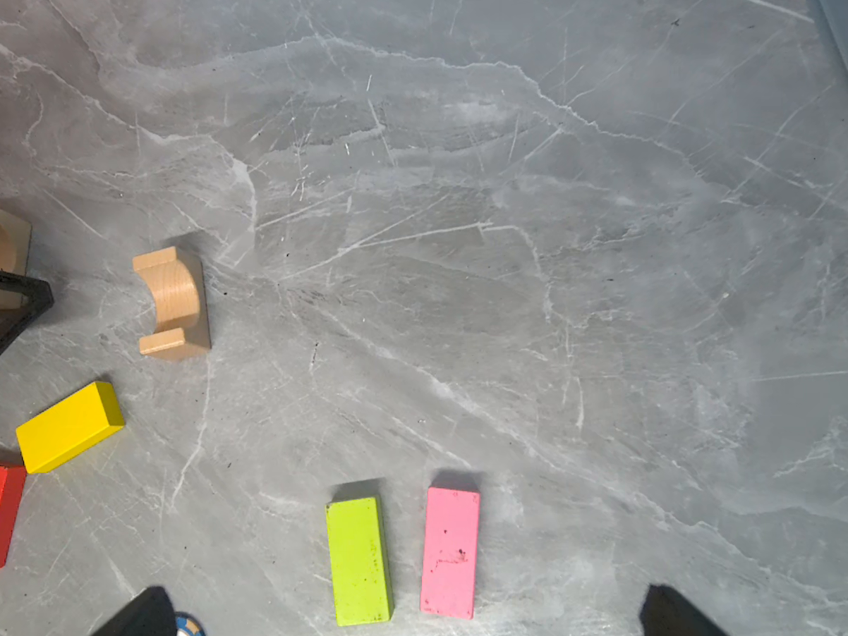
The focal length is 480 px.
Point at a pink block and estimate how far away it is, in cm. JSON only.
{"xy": [451, 553], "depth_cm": 25.3}
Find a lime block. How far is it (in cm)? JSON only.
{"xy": [360, 560], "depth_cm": 25.9}
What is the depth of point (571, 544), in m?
0.260
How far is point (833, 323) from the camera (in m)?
0.260
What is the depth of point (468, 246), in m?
0.297
